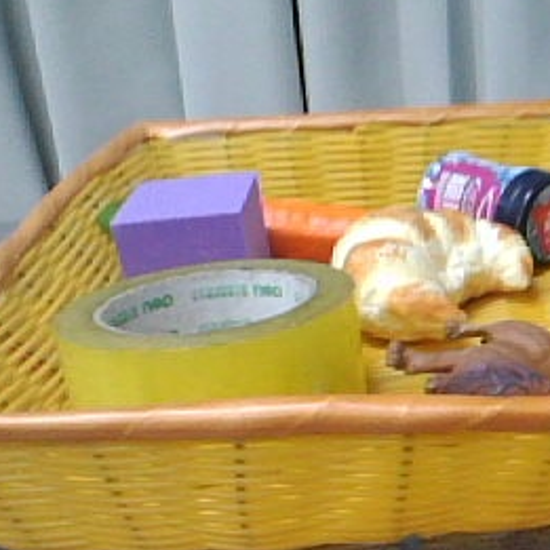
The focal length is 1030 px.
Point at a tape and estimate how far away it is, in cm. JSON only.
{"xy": [268, 325], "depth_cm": 34.8}
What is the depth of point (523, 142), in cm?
60.5
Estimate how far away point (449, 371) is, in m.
0.36
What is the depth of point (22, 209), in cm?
78.5
